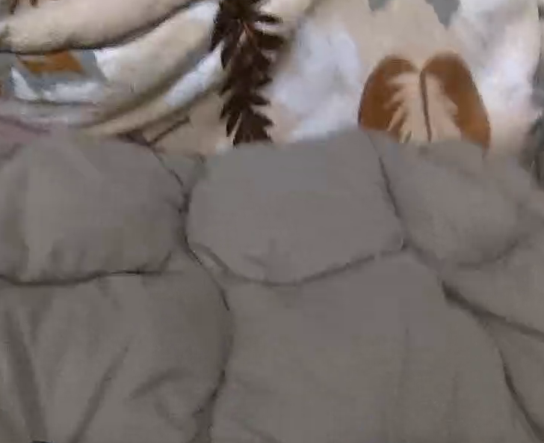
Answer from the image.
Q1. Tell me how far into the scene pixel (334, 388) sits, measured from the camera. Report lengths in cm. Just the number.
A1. 11.0

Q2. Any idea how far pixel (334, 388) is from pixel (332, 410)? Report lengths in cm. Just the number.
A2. 0.6

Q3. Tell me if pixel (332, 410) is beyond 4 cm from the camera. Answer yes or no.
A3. yes

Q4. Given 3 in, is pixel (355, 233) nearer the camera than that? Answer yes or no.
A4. no

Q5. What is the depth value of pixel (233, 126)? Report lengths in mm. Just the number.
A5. 352

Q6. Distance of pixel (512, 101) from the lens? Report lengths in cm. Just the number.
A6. 34.0

